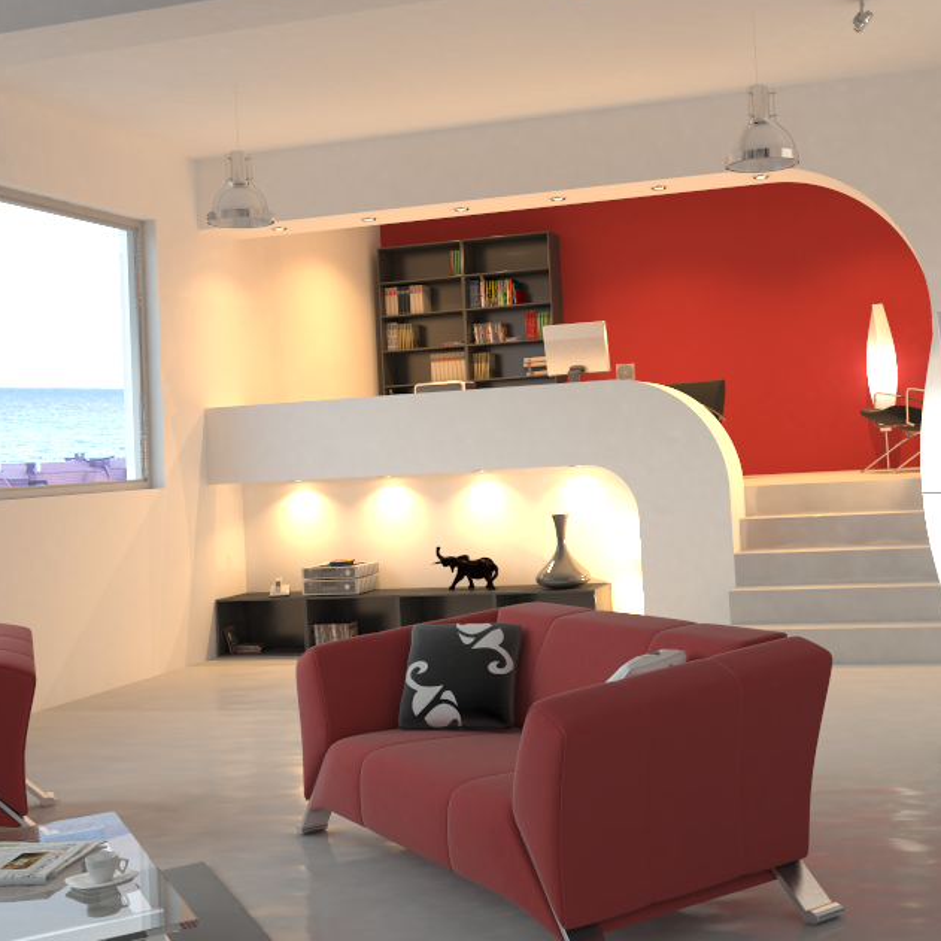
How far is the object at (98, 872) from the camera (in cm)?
330.4
